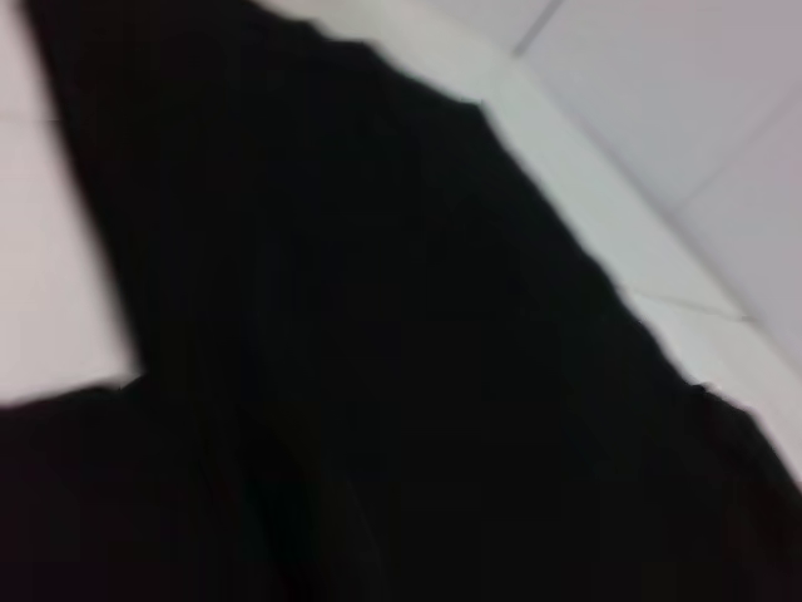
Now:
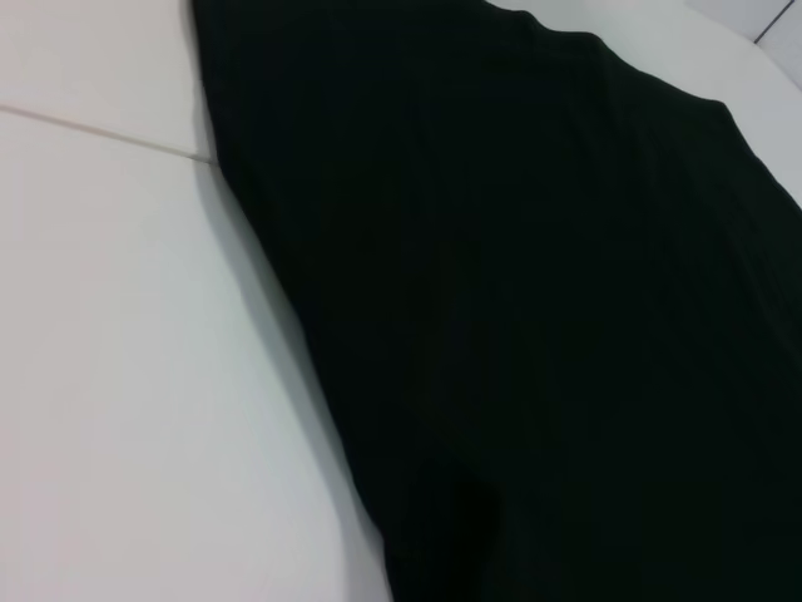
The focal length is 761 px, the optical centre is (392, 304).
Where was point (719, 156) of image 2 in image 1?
[472, 148]
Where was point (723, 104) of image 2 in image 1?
[477, 107]
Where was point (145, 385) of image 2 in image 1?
[19, 299]
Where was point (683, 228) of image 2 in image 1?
[441, 202]
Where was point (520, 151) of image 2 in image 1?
[309, 137]
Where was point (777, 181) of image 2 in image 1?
[517, 170]
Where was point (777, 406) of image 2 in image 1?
[506, 329]
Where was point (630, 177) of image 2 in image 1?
[399, 162]
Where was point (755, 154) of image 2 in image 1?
[500, 149]
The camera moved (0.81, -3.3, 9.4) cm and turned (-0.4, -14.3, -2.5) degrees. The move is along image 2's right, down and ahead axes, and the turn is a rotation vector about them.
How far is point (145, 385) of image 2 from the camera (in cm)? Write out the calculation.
Same point in image 1: (19, 299)
Lens distortion: small
With the camera's turn undone = (19, 299) rotated by (0.4, 14.3, 2.5) degrees = (233, 283)
Shift in y = 283 - 385 = -102 px
Pixels from centre = 283 - 304 = -21 px
Depth = (focal length * move down - pixels from centre * move ahead) / shift = (761 * (-3.3) - (-21) * 9.4) / (-102) = (-2511.3 - (-197.4)) / (-102) = -2313.9 / (-102) = 22.7 cm
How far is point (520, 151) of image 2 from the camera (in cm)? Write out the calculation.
Same point in image 1: (309, 137)
Lens distortion: small
With the camera's turn undone = (309, 137) rotated by (0.4, 14.3, 2.5) degrees = (508, 131)
Shift in y = 131 - 151 = -20 px
Pixels from centre = 131 - 304 = -173 px
Depth = (focal length * move down - pixels from centre * move ahead) / shift = (761 * (-3.3) - (-173) * 9.4) / (-20) = (-2511.3 - (-1626.2)) / (-20) = -885.1 / (-20) = 44.3 cm
